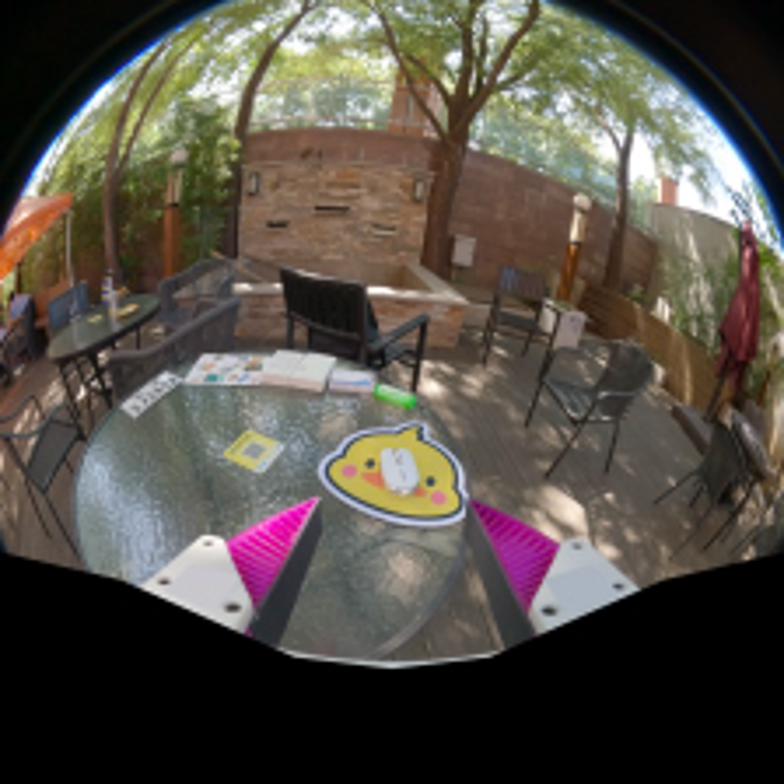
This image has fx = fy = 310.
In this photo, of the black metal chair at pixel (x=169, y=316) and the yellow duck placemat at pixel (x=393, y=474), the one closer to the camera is the yellow duck placemat.
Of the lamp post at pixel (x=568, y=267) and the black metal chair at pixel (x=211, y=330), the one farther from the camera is the lamp post.
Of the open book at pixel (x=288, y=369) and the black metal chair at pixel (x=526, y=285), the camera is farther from the black metal chair.
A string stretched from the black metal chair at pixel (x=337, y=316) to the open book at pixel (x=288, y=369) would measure 54 cm.
